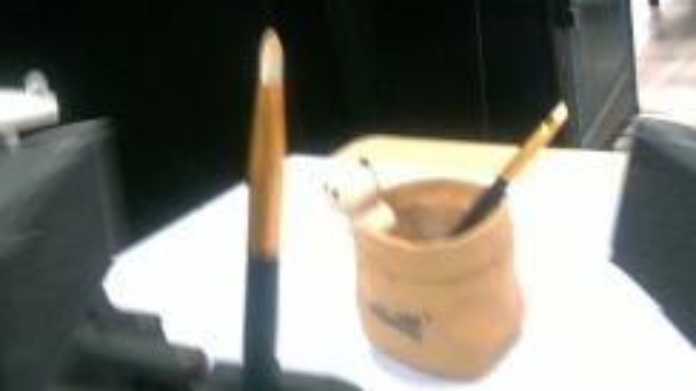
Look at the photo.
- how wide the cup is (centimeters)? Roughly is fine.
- Approximately 7 centimetres.
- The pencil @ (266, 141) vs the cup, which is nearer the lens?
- The pencil is nearer the lens.
